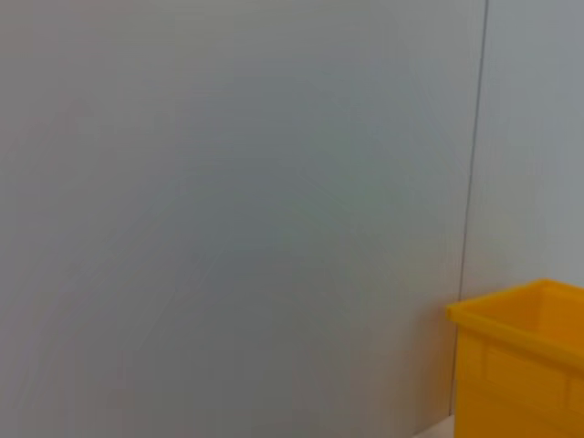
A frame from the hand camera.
[request] Guess how far the spot at pixel (334, 272) is from the lens.
[reply] 38.4 centimetres
[request] What's the z-distance of the spot at pixel (279, 306) from the camera?
[reply] 35.7 centimetres
[request] What depth would a depth sensor at the camera report for the spot at pixel (134, 224)?
[reply] 28.5 centimetres
[request] Taking depth into account, what's the distance between the spot at pixel (334, 272) and the spot at pixel (279, 306)?
[reply] 5.0 centimetres
[request] Compute the norm of the vector from the spot at pixel (73, 144) to the spot at pixel (369, 167).
[reply] 20.2 centimetres
[request] Is the separation between the spot at pixel (453, 89) and the camera under 92 centimetres? Yes or no?
[reply] Yes
[request] Of the spot at pixel (571, 290) and the spot at pixel (73, 144), is the latter farther from the camera? Yes or no?
[reply] No
[request] So how far away from us is the spot at pixel (369, 167) in this picture?
[reply] 38.8 centimetres
